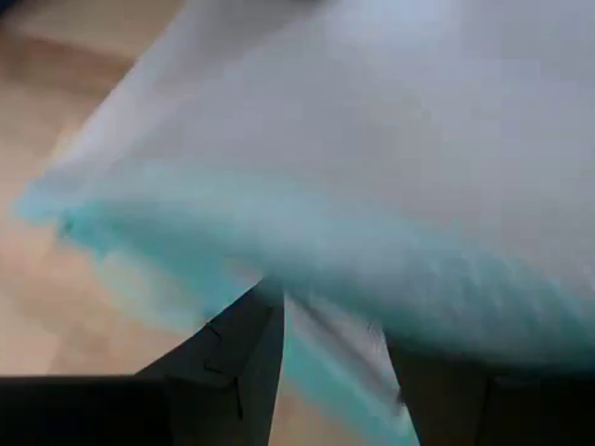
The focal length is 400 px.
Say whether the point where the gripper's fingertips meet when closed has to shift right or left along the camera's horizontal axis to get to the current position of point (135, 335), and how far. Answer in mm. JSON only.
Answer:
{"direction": "left", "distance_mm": 81}

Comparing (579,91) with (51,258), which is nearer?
(579,91)

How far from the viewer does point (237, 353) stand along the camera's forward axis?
0.207 ft

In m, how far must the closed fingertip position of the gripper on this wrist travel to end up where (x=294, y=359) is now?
0.056

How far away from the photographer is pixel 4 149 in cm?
22.3

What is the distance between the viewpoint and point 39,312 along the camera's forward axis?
0.621 ft

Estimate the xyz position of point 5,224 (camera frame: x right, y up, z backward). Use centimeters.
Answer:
(-15.2, -0.1, -20.8)

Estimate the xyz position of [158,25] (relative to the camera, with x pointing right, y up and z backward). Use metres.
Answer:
(-0.075, 0.106, -0.216)

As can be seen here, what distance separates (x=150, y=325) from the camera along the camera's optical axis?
0.173 metres

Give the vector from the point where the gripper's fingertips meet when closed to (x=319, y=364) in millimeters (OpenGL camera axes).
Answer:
(-4, -34, -40)

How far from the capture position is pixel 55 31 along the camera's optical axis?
0.236 m

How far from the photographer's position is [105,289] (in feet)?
0.600

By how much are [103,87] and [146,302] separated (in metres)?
0.120

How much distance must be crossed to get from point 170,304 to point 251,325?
0.361ft

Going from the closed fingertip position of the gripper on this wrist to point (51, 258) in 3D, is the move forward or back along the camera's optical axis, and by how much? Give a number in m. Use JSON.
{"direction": "forward", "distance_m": 0.087}

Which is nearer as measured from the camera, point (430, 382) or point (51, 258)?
point (430, 382)

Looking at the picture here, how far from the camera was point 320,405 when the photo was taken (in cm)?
14.7

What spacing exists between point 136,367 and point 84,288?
0.153 ft

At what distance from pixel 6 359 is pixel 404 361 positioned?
0.626 feet

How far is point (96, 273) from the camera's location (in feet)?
0.612

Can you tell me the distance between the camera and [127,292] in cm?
18.0

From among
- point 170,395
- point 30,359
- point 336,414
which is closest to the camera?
point 170,395

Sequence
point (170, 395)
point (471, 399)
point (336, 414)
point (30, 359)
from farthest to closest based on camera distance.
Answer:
point (30, 359) > point (336, 414) > point (471, 399) > point (170, 395)

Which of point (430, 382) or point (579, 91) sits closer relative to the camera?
point (430, 382)

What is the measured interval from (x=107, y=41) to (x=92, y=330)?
0.510ft

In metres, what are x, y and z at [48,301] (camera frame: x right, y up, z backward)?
(-0.117, -0.037, -0.189)
